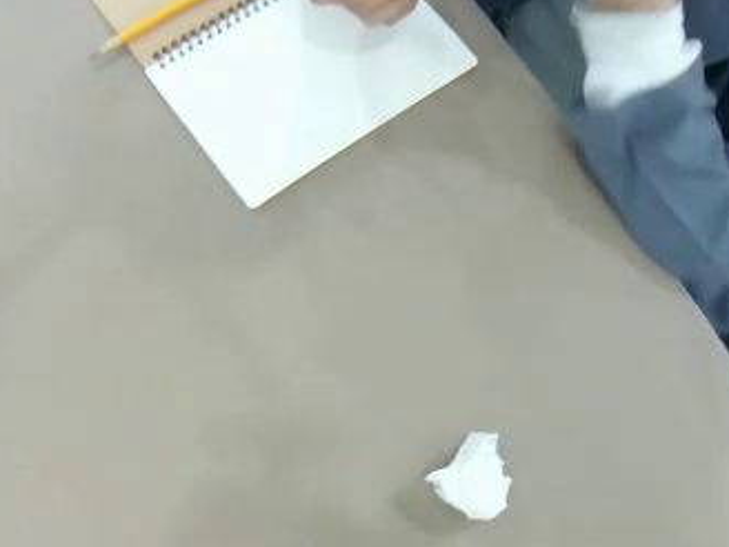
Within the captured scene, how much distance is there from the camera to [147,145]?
56.7 centimetres

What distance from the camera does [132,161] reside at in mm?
562

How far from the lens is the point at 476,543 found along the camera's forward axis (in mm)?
507

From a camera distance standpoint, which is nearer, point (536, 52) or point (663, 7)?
point (663, 7)

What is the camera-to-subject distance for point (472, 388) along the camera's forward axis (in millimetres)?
537

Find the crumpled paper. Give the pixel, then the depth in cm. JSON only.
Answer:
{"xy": [472, 476], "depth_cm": 48.8}

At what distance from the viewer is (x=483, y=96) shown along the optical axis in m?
0.602

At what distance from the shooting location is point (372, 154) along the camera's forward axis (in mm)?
580

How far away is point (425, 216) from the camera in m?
0.569

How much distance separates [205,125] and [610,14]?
0.289 m

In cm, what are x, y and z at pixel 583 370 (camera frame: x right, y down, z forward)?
(15.3, 6.6, 54.8)

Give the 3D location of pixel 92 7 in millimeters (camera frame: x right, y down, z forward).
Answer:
(-218, -213, 596)

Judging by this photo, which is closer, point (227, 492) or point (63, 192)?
point (227, 492)

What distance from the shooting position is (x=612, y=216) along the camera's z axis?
585 mm

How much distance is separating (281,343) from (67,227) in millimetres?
174

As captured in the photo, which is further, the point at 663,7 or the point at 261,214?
the point at 261,214

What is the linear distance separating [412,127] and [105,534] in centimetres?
35.4

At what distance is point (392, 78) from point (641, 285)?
0.790 feet
